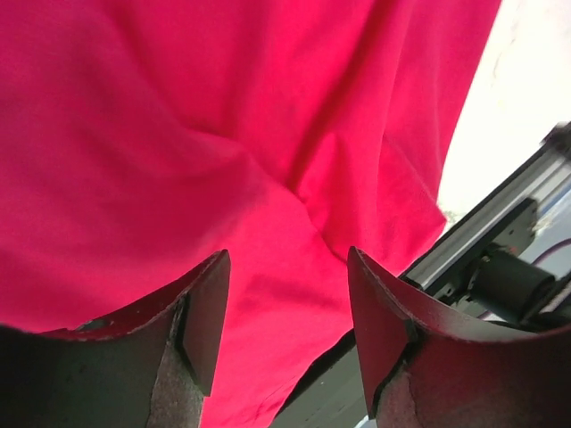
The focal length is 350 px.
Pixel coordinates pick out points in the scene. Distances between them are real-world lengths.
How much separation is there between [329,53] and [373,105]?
38 mm

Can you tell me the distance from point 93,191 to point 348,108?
13.6 cm

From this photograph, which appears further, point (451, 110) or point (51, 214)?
point (451, 110)

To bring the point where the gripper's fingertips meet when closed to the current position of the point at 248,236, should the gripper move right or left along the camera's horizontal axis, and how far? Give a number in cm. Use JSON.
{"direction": "left", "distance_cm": 2.2}

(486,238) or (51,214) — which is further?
(486,238)

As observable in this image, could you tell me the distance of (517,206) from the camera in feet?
1.23

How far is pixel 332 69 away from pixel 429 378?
168mm

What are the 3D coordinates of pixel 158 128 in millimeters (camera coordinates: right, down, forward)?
(-60, -39, 157)

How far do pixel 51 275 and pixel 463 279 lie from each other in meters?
0.35

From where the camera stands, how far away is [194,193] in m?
0.18

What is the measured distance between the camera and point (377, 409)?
0.332 ft

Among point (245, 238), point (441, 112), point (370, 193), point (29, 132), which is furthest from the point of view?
point (441, 112)

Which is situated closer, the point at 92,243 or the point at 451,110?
the point at 92,243

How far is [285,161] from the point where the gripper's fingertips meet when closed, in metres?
0.07

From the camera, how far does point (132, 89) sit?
0.477ft

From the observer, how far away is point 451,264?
1.149 feet

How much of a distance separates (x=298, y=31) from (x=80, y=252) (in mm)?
148

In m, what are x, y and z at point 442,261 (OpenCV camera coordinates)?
(0.151, 0.046, 0.345)

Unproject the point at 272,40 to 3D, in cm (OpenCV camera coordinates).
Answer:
(-0.9, -8.4, 16.6)

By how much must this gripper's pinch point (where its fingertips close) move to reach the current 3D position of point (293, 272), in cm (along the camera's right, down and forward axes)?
(0.3, 1.8, 7.7)

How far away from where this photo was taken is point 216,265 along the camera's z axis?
0.12 meters

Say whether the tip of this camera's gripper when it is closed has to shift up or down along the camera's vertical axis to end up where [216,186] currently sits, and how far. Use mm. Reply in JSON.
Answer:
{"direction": "up", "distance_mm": 33}

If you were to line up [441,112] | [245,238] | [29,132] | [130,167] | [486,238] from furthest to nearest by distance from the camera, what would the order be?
[486,238], [441,112], [245,238], [130,167], [29,132]

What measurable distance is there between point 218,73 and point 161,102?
3.0 centimetres

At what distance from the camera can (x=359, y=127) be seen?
20.1 centimetres

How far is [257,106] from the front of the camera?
6.99 inches

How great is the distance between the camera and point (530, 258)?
0.46 meters
